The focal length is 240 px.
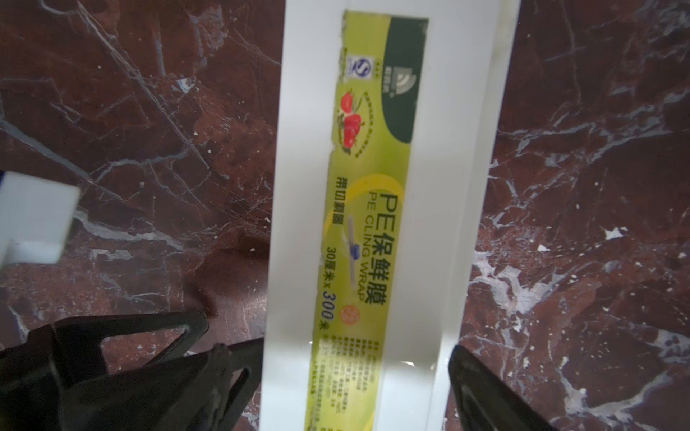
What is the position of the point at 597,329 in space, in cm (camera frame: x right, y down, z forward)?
(20.2, 8.2, 18.7)

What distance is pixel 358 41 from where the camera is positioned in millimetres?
83

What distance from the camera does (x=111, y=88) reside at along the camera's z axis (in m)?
0.181

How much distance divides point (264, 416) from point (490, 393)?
0.299 feet

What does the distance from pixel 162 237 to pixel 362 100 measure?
0.630ft

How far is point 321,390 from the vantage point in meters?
0.102

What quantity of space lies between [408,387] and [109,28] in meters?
0.284

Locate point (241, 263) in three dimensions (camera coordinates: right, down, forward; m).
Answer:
(-0.076, 0.035, 0.194)

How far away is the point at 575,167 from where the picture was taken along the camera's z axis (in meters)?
0.173

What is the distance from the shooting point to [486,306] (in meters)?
0.189

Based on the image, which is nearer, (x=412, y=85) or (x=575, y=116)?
(x=412, y=85)

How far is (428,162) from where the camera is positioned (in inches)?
3.41

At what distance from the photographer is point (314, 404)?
0.104 meters

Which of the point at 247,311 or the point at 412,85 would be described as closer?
the point at 412,85

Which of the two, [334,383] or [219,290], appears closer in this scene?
[334,383]

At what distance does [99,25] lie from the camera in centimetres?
17.5

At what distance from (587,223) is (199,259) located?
296mm

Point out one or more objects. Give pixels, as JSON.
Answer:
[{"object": "box", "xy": [440, 186]}]
